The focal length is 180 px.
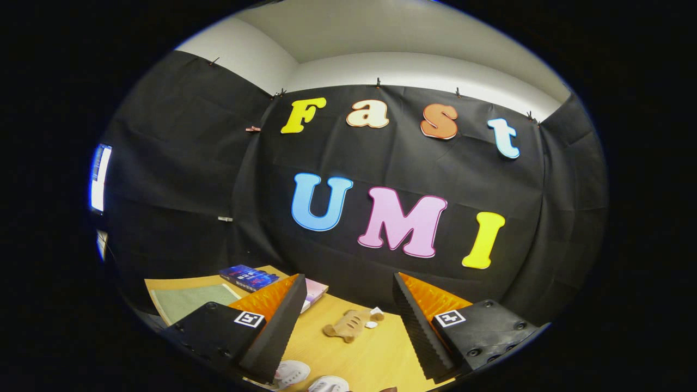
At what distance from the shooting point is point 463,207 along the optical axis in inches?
26.78

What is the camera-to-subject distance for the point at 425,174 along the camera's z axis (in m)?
0.746

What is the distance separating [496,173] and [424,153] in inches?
15.21

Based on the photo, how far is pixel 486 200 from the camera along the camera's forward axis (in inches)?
25.62

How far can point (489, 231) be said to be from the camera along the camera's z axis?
2.076 feet

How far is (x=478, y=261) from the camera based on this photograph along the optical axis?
24.77 inches

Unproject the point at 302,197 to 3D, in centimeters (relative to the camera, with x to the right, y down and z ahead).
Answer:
(-26.8, -3.0, 90.7)

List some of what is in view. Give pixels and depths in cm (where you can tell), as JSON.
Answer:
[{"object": "wooden table", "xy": [375, 354]}, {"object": "tan plush toy", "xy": [348, 325], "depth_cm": 46.1}, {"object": "blue box", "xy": [249, 276], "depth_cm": 63.9}, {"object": "green mat", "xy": [190, 301]}]

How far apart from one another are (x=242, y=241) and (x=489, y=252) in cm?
142.1

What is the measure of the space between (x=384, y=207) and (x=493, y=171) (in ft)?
1.916

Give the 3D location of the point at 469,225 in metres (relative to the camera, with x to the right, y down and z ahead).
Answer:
(0.507, 0.112, 0.664)

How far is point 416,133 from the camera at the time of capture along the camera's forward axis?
0.774 metres

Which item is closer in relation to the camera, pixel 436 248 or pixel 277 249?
pixel 436 248

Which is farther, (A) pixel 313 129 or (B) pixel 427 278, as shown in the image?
(A) pixel 313 129

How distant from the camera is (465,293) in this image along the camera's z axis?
0.615 meters

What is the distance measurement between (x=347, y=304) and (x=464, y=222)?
0.662 m

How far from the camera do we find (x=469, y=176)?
686mm
